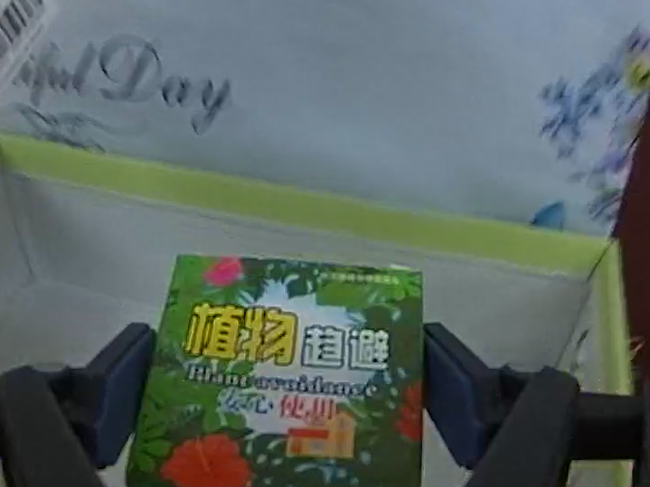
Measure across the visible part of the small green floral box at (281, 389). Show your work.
True span ≈ 5.0 cm
Edges: (147, 383), (421, 396)
Span in pixels = sqrt((421 - 147)^2 + (396 - 383)^2) = 274 px
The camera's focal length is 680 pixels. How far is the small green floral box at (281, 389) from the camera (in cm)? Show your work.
Depth = focal length * true span / span in pixels = 680 * 5.0 / 274 = 12.4 cm
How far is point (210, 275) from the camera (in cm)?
13.4
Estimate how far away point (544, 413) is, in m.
0.080
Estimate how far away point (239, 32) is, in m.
0.217
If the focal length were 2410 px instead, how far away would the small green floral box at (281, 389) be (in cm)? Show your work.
Depth = focal length * true span / span in pixels = 2410 * 5.0 / 274 = 44.0 cm
